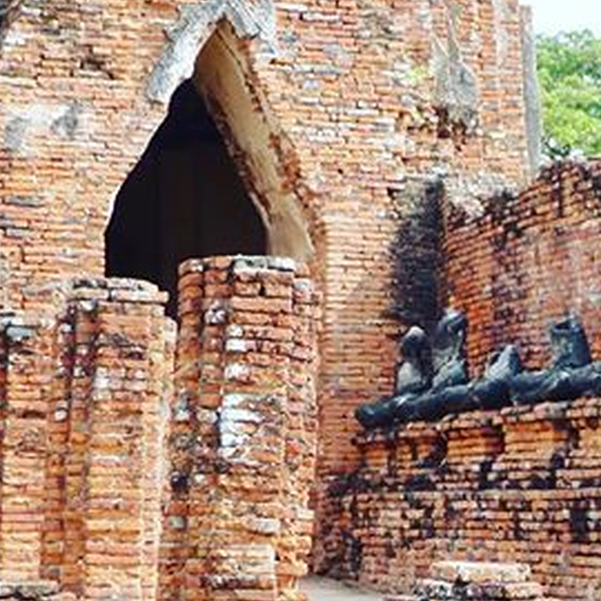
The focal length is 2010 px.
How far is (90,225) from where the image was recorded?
1759cm

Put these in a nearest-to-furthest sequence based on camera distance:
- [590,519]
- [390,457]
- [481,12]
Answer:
1. [590,519]
2. [390,457]
3. [481,12]

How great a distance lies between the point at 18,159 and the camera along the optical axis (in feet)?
57.2

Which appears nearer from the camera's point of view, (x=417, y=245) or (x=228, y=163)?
(x=417, y=245)

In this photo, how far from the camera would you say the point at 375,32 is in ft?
61.0

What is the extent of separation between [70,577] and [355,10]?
762 centimetres

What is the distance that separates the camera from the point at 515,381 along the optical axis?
1491 cm

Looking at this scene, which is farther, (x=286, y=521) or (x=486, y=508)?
(x=486, y=508)

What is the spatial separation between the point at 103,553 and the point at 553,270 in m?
5.62

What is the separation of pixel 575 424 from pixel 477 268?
4.15 m

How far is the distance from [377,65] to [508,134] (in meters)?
4.32

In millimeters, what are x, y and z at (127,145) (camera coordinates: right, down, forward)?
(-1505, -1351, 17768)

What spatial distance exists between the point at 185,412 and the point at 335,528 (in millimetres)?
7627

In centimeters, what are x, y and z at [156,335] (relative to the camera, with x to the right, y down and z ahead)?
(-92, 22, 1297)

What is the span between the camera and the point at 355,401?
18.0 meters

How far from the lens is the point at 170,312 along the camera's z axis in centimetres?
2355

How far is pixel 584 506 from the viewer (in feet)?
43.9

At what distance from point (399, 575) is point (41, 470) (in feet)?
11.5

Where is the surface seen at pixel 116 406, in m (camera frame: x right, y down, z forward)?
(-1.14, 0.66, 12.60)

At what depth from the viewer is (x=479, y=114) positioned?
853 inches

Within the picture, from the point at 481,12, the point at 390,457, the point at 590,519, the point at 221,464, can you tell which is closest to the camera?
the point at 221,464

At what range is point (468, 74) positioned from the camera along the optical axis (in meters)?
21.5

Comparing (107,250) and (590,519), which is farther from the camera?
(107,250)
